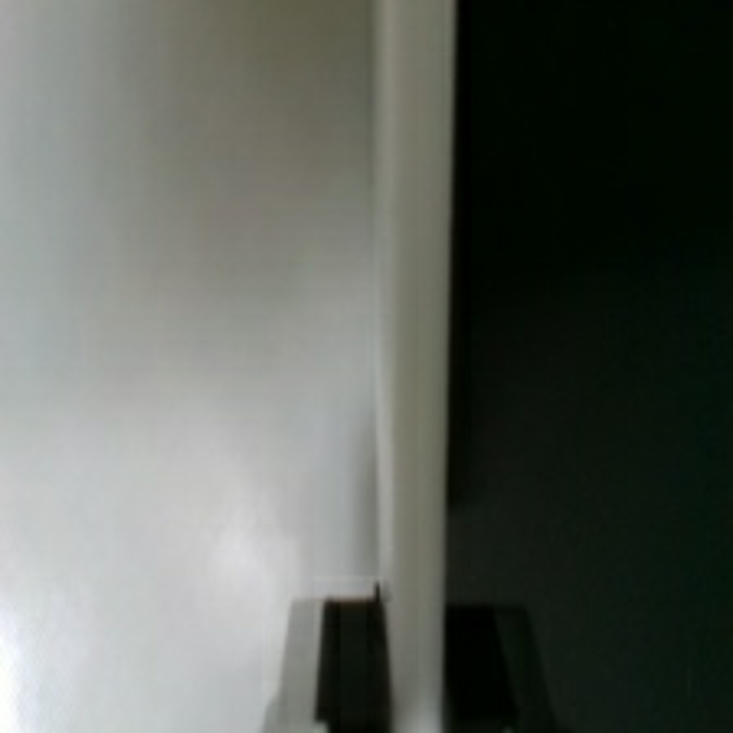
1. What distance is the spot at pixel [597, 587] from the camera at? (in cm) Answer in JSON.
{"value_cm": 12.0}
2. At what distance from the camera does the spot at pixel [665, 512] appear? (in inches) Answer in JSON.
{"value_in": 4.6}
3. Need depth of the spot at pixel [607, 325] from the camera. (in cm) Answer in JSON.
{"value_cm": 10.8}
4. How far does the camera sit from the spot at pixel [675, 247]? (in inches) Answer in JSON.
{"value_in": 4.2}
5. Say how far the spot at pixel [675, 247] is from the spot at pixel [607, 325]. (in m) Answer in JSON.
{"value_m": 0.016}
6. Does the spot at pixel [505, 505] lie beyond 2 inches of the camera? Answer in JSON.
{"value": true}
